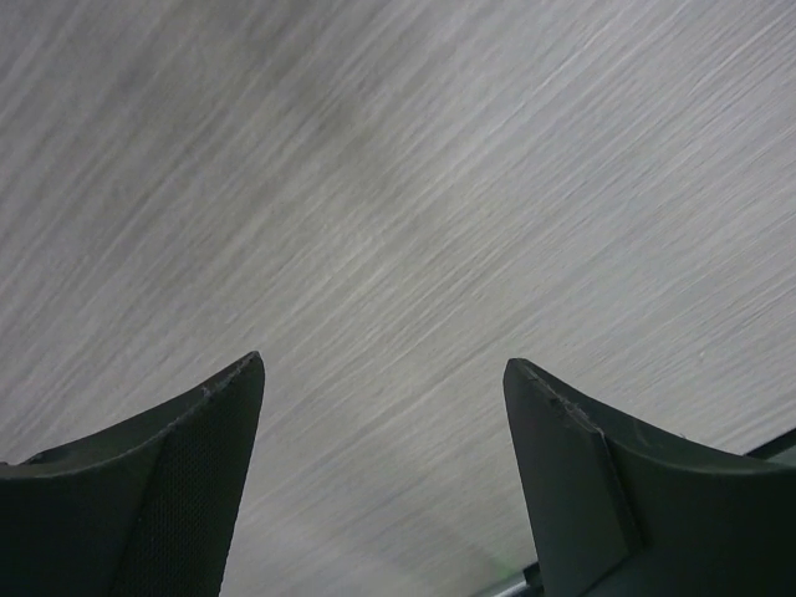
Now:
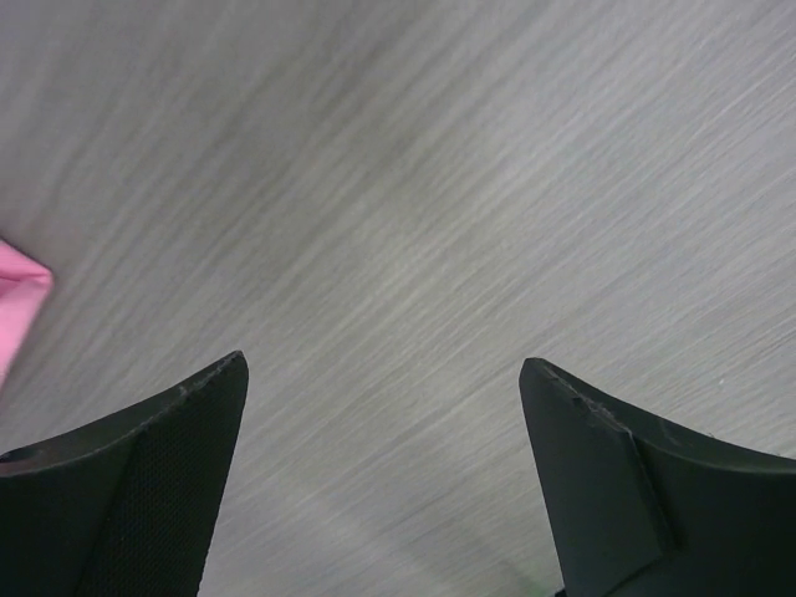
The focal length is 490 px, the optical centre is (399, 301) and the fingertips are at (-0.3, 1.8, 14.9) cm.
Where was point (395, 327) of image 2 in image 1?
[358, 308]
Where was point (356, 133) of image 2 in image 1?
[307, 74]
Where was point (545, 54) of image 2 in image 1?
out of view
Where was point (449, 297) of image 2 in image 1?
[420, 273]
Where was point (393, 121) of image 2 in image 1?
[352, 63]
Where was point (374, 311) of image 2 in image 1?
[334, 290]
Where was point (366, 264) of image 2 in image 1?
[322, 236]
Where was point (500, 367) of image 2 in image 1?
[476, 348]
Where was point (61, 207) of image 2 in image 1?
out of view
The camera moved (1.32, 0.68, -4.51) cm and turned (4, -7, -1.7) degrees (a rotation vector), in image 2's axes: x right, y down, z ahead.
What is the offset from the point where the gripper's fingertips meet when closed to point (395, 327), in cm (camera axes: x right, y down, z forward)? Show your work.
Match in image 1: (358, 308)
Lens distortion: small
With the camera's turn undone = (358, 308) rotated by (-4, 7, 1.7) degrees = (417, 342)
Shift in x = 417 − 395 = 22 px
Pixels from centre = 417 − 399 = 18 px
Depth = (focal length × move right − pixels from centre × move ahead) / shift = (490 × 1.32 − 18 × (-4.51)) / 22 = (646.8 − (-81.18)) / 22 = 727.98 / 22 = 33.1 cm
Right of the camera = (x − centre x) × depth / focal length = (395 − 399) × 33.1 / 490 = -0.3 cm
Down from the camera = (y − centre y) × depth / focal length = (327 − 301) × 33.1 / 490 = 1.8 cm
Offset = (right, down, depth) − fingertips = (-0.3, 1.8, 33.1) − (-0.3, 1.8, 14.9) = (0.0, 0.0, 18.2) cm
If I closed now, would that point be between the fingertips? no
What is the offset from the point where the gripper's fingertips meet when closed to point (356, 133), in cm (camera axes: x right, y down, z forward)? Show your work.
Match in image 1: (307, 74)
Lens distortion: small
With the camera's turn undone = (307, 74) rotated by (-4, 7, 1.7) degrees = (376, 116)
Shift in x = 376 − 356 = 20 px
Pixels from centre = 376 − 399 = -23 px
Depth = (focal length × move right − pixels from centre × move ahead) / shift = (490 × 1.32 − (-23) × (-4.51)) / 20 = (646.8 − 103.73) / 20 = 543.07 / 20 = 27.2 cm
Right of the camera = (x − centre x) × depth / focal length = (356 − 399) × 27.2 / 490 = -2.4 cm
Down from the camera = (y − centre y) × depth / focal length = (133 − 301) × 27.2 / 490 = -9.3 cm
Offset = (right, down, depth) − fingertips = (-2.4, -9.3, 27.2) − (-0.3, 1.8, 14.9) = (-2.1, -11.1, 12.3) cm
If I closed now, would that point be between the fingertips? no
